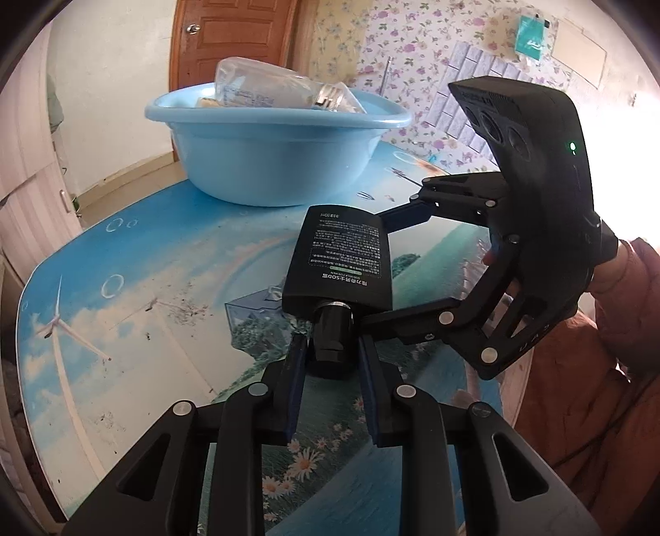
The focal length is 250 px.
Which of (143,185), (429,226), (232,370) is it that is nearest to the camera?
(232,370)

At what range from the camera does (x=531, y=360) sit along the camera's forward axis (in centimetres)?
14.2

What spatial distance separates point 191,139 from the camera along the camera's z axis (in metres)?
0.139

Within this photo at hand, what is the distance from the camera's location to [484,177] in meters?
0.149

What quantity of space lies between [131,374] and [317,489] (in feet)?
0.360

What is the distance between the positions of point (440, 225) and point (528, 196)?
15.2cm

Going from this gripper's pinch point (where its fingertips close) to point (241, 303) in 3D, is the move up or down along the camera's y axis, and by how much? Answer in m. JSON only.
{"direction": "up", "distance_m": 0.019}

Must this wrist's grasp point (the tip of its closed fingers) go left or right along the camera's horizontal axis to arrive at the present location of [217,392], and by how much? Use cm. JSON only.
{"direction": "left", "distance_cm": 5.5}

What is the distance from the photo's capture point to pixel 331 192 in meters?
0.204

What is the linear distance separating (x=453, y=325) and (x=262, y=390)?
0.267 ft

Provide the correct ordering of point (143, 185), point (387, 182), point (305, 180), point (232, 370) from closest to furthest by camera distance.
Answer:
1. point (232, 370)
2. point (305, 180)
3. point (387, 182)
4. point (143, 185)

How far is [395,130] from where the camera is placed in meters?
1.333

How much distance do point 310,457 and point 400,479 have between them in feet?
0.146

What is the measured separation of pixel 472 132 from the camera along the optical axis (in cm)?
105.4

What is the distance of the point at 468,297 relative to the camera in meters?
0.103

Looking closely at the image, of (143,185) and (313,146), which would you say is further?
(143,185)

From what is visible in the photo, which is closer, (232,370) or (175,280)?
(232,370)

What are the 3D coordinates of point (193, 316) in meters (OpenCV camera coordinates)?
(-0.079, 0.023, 0.129)

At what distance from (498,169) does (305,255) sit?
1.425 m

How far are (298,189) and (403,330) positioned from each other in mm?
127

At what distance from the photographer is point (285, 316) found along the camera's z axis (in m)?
0.141

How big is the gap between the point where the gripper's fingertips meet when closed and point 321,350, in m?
0.021

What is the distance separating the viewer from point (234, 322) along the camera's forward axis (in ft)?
0.433

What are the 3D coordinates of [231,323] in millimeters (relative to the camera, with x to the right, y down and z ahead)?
(-56, 26, 131)

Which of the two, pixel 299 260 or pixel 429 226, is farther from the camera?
pixel 429 226

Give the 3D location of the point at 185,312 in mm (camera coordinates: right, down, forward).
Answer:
(-85, 21, 129)

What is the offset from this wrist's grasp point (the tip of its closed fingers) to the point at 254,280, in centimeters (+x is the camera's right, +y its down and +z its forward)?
(-4.8, -3.2, 2.3)
